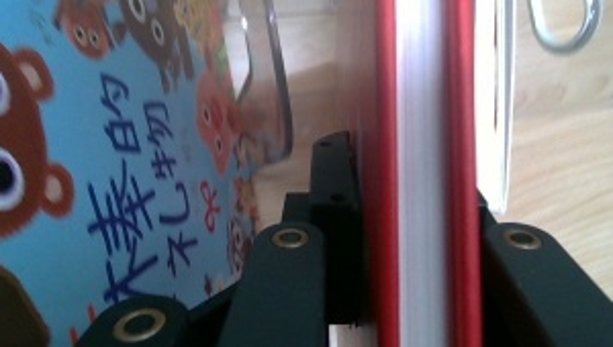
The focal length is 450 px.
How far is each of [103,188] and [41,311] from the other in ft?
0.122

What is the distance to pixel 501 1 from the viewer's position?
187mm

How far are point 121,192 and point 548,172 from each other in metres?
0.334

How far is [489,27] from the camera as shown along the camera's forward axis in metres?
0.185

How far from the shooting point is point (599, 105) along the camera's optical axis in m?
0.367

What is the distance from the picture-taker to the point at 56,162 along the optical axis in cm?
10.6

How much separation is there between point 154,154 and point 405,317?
119 millimetres

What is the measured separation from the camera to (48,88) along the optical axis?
108 millimetres

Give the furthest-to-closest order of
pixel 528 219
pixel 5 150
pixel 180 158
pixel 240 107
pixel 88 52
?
pixel 528 219
pixel 240 107
pixel 180 158
pixel 88 52
pixel 5 150

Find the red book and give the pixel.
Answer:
(421, 123)

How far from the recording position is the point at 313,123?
30.1 cm

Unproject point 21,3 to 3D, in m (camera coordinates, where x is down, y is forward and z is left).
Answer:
(-0.039, 0.104, 0.065)

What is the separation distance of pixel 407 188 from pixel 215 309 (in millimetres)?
36

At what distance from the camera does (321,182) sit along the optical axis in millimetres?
88

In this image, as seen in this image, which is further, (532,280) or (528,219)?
(528,219)

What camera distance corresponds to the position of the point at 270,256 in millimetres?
71

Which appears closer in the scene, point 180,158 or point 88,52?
point 88,52

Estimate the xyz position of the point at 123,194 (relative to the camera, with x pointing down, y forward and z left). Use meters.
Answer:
(0.006, 0.133, 0.053)
